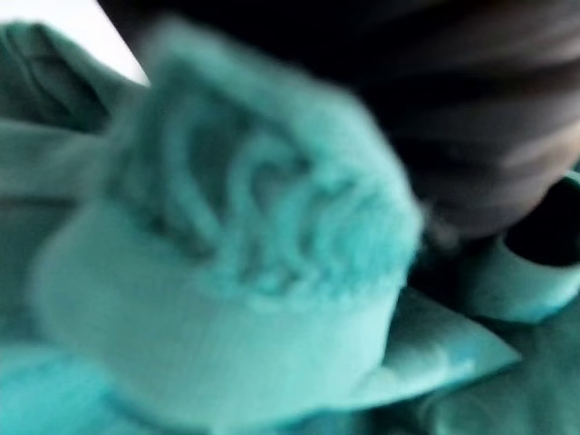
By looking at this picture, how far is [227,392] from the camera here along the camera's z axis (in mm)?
61

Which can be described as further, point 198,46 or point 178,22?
point 178,22

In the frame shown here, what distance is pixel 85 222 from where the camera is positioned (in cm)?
6.1

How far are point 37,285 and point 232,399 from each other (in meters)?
0.052

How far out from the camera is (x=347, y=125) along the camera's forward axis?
0.194ft

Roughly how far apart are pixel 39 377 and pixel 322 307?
0.062m

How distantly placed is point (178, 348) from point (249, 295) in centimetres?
1.9

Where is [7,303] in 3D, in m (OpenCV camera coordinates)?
(-0.068, 0.016, 0.066)

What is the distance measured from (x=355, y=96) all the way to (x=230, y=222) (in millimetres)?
37

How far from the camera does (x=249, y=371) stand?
0.199 ft

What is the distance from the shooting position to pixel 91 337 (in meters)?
0.063

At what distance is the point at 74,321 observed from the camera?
63 mm

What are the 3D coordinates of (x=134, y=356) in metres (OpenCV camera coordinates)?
(-0.035, 0.026, 0.061)

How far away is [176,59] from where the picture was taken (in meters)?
0.052

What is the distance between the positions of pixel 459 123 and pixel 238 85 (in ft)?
0.145

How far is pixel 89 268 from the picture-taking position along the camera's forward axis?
6.2 centimetres

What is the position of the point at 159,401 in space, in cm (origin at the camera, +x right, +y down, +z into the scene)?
(-3.0, 3.6, 6.2)

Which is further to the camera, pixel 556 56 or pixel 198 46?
pixel 556 56

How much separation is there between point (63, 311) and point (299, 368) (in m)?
0.054

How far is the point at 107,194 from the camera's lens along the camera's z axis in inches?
2.33
